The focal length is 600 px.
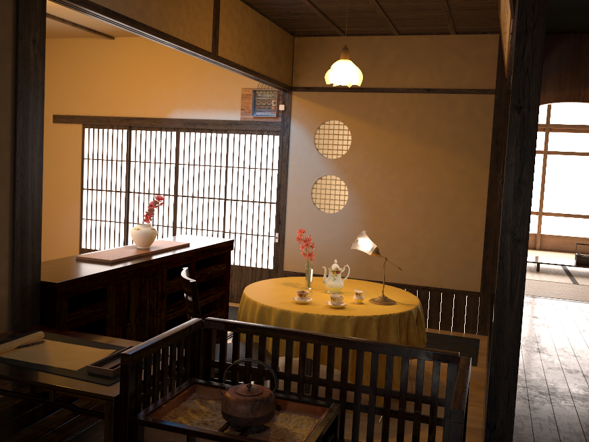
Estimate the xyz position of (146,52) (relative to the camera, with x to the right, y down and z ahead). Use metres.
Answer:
(-1.76, -2.01, 7.13)

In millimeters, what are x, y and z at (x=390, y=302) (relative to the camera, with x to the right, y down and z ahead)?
(677, 576, 4224)

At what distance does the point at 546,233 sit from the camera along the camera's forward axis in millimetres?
13630

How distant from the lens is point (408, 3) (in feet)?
16.3

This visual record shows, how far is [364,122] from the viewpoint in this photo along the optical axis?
6347 millimetres

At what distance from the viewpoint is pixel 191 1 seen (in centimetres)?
437

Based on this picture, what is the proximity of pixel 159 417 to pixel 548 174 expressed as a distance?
13.1 metres

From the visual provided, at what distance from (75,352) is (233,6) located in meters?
3.43

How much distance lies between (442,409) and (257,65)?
3429 millimetres

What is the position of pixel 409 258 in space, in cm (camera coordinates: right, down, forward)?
(122, 40, 630)

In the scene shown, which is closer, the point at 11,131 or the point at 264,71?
the point at 11,131

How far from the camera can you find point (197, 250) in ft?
14.9

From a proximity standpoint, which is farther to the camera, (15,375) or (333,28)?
(333,28)

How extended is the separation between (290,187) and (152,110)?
196 centimetres

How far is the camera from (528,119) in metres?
2.23

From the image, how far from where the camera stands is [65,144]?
7.60 m

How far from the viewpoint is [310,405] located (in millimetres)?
2298

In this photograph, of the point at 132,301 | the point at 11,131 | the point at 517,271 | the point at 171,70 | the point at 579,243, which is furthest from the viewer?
the point at 579,243

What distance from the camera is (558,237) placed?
9.71 meters

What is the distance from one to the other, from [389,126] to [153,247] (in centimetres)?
302

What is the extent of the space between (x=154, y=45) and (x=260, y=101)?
5.05ft

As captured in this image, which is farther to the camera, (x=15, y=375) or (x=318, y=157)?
(x=318, y=157)

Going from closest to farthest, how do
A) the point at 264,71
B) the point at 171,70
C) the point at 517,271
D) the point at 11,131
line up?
the point at 517,271 < the point at 11,131 < the point at 264,71 < the point at 171,70
